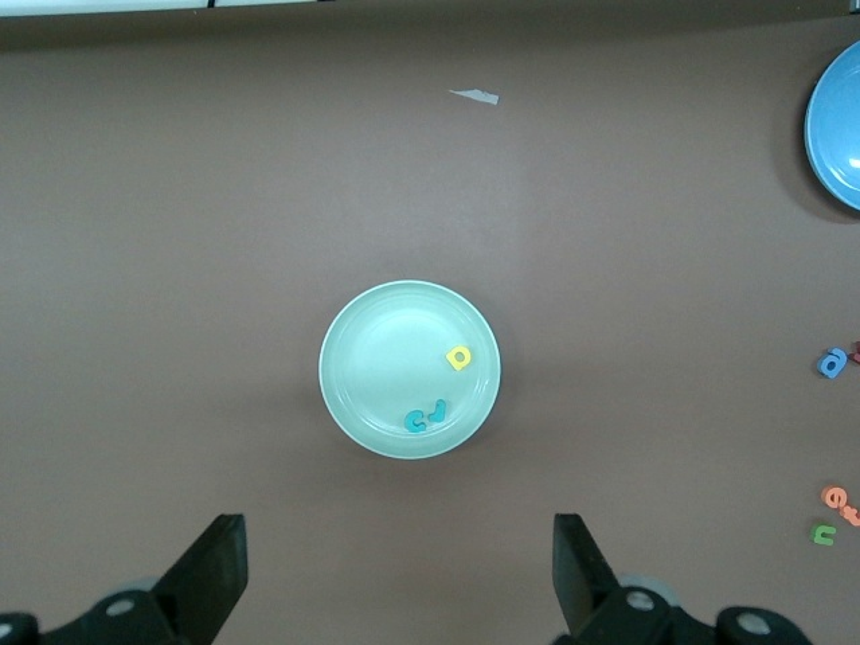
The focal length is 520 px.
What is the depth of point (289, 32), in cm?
56.2
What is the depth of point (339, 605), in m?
0.617
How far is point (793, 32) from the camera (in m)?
0.574
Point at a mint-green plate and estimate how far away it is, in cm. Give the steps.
Location: (386, 368)
Opposite edges: (329, 329), (490, 410)
Size in the image = sqrt((490 - 329)**2 + (410 - 329)**2) = 180 px
Real size ~ 19.9 cm
Distance from the camera = focal length * real size / size in the image = 520 * 19.9 / 180 = 57.5 cm
